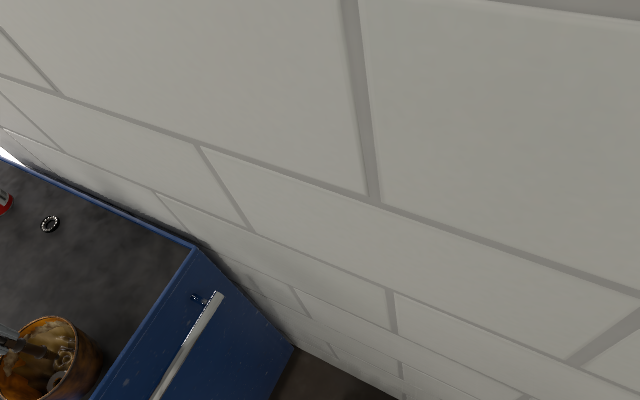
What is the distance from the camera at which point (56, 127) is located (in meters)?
0.725

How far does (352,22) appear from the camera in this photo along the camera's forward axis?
0.244 metres

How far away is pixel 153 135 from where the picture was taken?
1.767 ft

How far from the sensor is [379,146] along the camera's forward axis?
1.068 feet

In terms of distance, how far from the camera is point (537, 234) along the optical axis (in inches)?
12.66

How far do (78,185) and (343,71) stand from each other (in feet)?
3.260

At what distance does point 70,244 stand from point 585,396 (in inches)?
38.33

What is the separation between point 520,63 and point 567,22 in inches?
1.15

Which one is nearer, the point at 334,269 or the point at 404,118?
the point at 404,118

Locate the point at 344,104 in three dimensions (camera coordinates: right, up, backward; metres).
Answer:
(0.017, 0.067, -0.305)

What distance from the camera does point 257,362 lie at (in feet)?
4.330

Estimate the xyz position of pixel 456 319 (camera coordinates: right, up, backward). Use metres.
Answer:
(0.176, -0.154, -0.563)

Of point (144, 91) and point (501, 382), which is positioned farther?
point (501, 382)

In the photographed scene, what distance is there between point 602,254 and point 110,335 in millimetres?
807

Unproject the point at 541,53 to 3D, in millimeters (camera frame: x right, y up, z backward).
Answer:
(103, 68, -203)

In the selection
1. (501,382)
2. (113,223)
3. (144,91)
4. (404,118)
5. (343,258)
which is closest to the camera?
(404,118)

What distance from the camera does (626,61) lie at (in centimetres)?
18.7

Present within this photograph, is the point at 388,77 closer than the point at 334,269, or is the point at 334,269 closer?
the point at 388,77

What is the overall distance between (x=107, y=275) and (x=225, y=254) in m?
0.238

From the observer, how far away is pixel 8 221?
101.5cm

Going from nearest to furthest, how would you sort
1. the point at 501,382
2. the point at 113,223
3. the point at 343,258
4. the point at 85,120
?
the point at 343,258
the point at 85,120
the point at 501,382
the point at 113,223

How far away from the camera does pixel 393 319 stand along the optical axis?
0.711 metres

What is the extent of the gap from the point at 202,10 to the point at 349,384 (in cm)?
153.9
